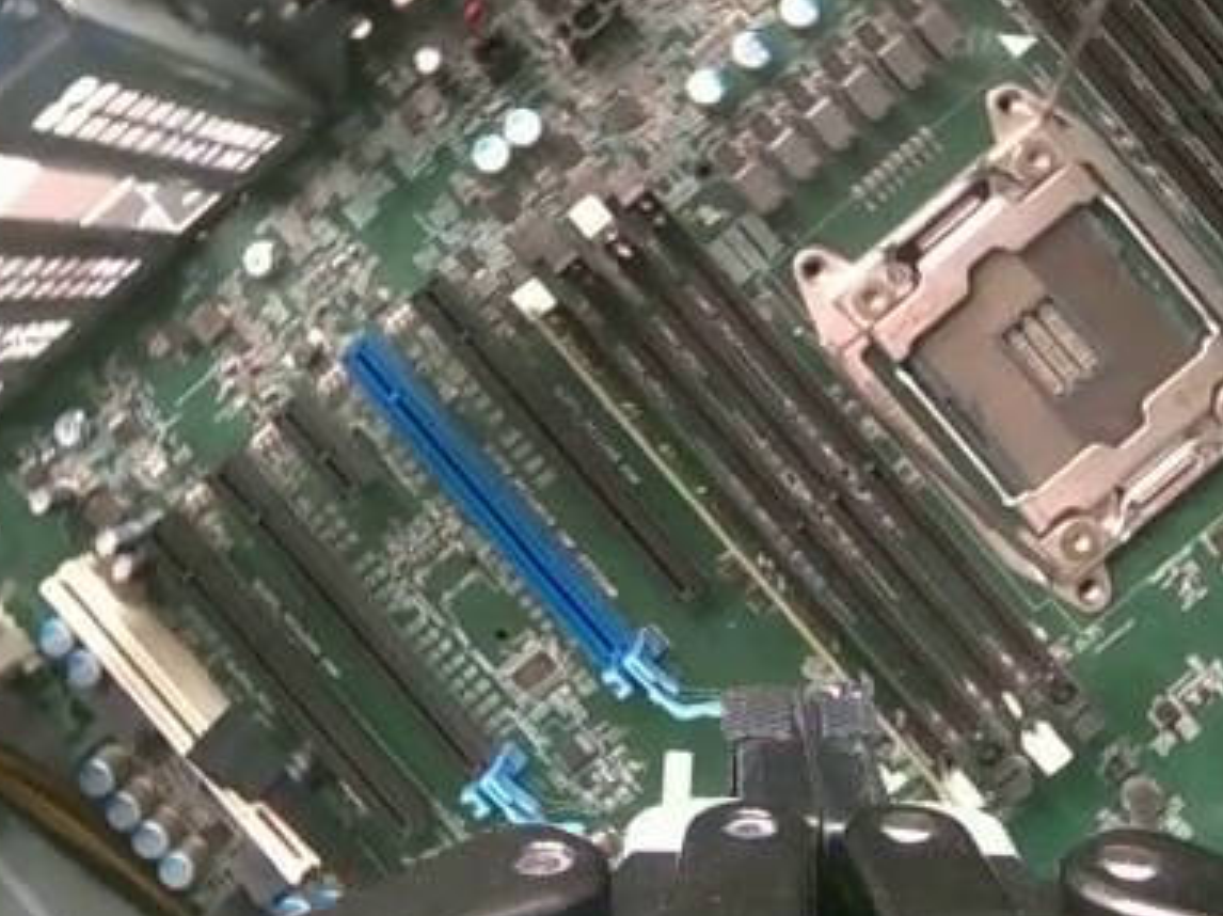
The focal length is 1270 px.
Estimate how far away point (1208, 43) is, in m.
0.274
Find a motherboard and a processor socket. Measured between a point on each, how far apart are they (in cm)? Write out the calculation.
Motherboard: at (888, 277), depth ~ 27.7 cm
Processor socket: at (1035, 328), depth ~ 27.8 cm
Difference across the image ~ 3.5 cm
Depth difference = 27.8 - 27.7 = 0.1 cm
Total distance = sqrt(difference across the image**2 + depth difference**2) = sqrt(3.5**2 + 0.1**2) = 3.5 cm
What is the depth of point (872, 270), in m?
0.275
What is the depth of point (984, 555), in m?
0.282
